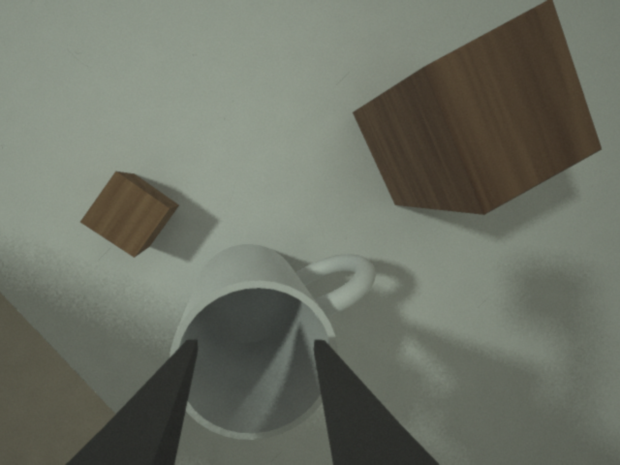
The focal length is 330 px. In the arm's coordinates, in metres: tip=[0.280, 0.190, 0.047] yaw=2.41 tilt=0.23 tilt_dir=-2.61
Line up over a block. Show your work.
Block: at (482, 119)
Spot straight below the gripper: (247, 280)
Error right in the picture: about 0.094 m
Error up in the picture: about 0.091 m
Picture right, in the arm's axes = (cos(yaw), sin(yaw)) = (cos(2.41), sin(2.41)) = (-0.744, 0.668)
Picture up, in the arm's axes = (-sin(yaw), cos(yaw)) = (-0.668, -0.744)
Move = error right * picture right + error up * picture up = 0.094 * (-0.744, 0.668) + 0.091 * (-0.668, -0.744) = (-0.131, -0.005) m
Goal = tip + move = (0.280, 0.190) + (-0.131, -0.005) = (0.149, 0.185) m
Length of the move = sqrt((-0.131)^2 + (-0.005)^2) = 0.131 m
Lined up before the move (within 0.02 m)? 0.131 >= 0.02, so no
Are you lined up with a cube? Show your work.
Cube: at (129, 213)
Spot straight below the gripper: (247, 280)
Error right in the picture: about -0.066 m
Error up in the picture: about 0.046 m
Picture right, in the arm's axes = (cos(yaw), sin(yaw)) = (cos(2.41), sin(2.41)) = (-0.744, 0.668)
Picture up, in the arm's axes = (-sin(yaw), cos(yaw)) = (-0.668, -0.744)
Move = error right * picture right + error up * picture up = -0.066 * (-0.744, 0.668) + 0.046 * (-0.668, -0.744) = (0.018, -0.078) m
Goal = tip + move = (0.280, 0.190) + (0.018, -0.078) = (0.298, 0.112) m
Length of the move = sqrt(0.018^2 + (-0.078)^2) = 0.080 m
Lined up (within 0.02 m)? 0.080 >= 0.02, so no
